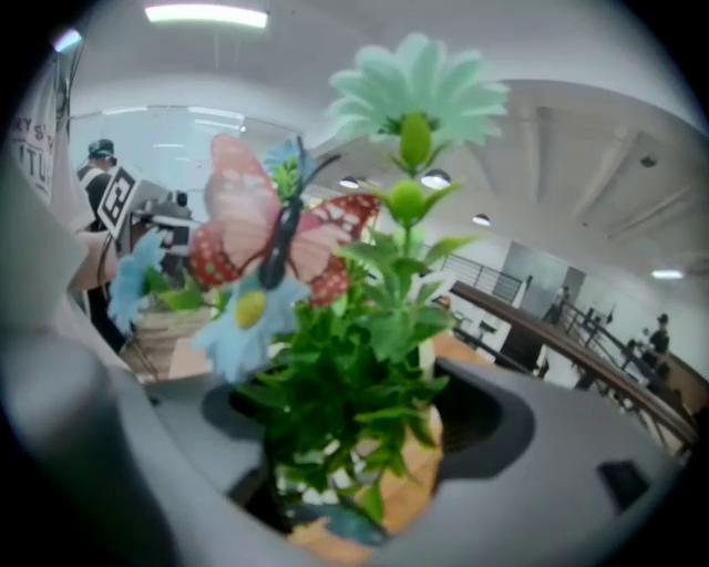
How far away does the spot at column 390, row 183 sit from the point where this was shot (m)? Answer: about 5.233 m
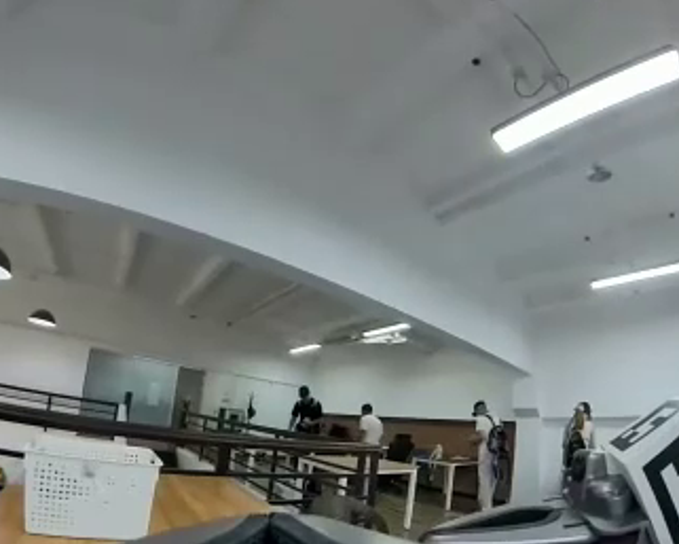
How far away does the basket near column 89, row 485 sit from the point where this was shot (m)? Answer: about 0.470 m
